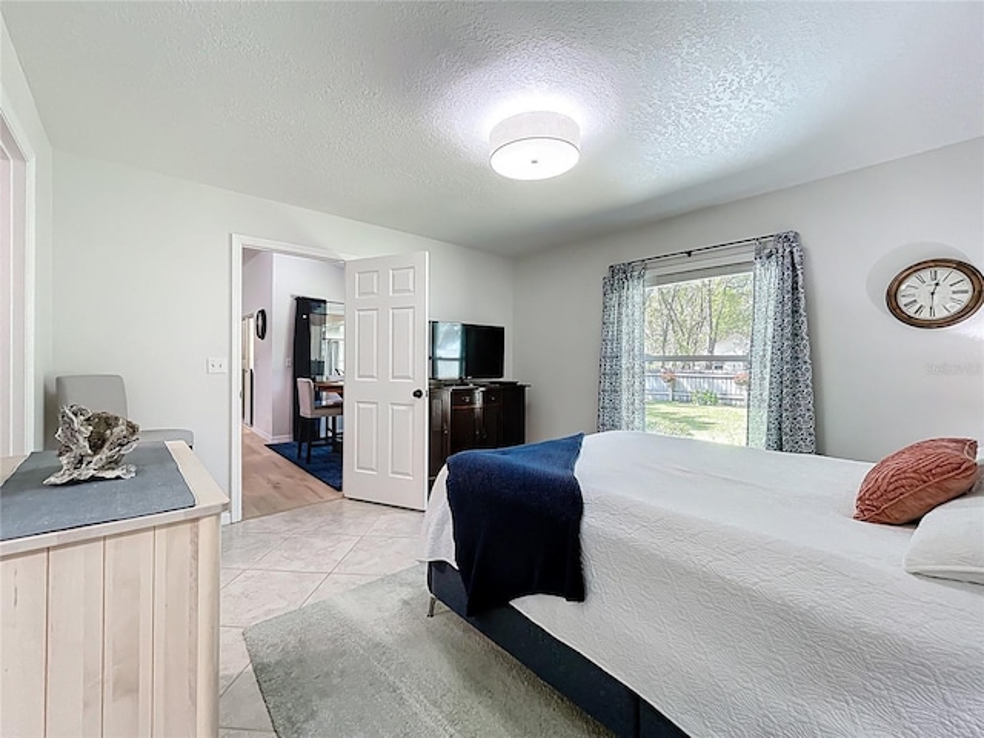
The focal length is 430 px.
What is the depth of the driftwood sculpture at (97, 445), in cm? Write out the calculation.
Opposite edges: (55, 437), (139, 437)
True size ≈ 21.1 cm
Size in the image = 139 - 55 = 84 px
Depth = focal length * true size / size in the image = 430 * 21.1 / 84 = 108.0 cm
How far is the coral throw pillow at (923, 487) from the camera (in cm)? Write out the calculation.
Opposite edges: (853, 517), (978, 446)
True size ≈ 38.1 cm
Size in the image = sqrt((978 - 853)^2 + (517 - 446)^2) = 144 px
Depth = focal length * true size / size in the image = 430 * 38.1 / 144 = 113.8 cm
